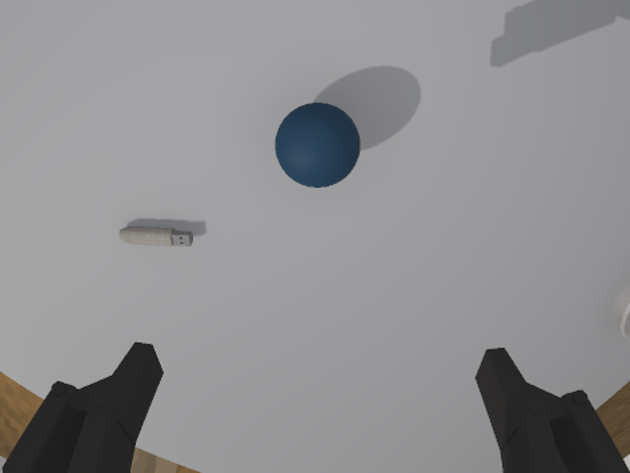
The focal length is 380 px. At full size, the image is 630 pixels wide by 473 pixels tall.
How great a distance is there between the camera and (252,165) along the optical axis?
214 millimetres

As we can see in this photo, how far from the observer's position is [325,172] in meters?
0.173

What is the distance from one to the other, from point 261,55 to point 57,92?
0.437 ft

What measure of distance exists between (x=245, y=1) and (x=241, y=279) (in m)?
0.174

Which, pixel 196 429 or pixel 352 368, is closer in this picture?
pixel 352 368

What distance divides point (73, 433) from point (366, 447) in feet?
1.208

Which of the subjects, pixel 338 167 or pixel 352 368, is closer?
pixel 338 167

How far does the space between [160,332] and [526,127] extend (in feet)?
0.996

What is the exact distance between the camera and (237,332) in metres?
0.282

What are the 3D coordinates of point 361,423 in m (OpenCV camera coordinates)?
(0.045, 0.188, 0.350)

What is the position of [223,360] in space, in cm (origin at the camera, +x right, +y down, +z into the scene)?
(-7.6, 10.4, 30.0)

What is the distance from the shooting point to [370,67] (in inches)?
7.30

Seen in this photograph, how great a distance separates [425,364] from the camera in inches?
11.97

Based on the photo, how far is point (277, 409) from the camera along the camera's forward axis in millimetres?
336

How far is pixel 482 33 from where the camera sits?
173 mm

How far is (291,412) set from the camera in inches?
13.33
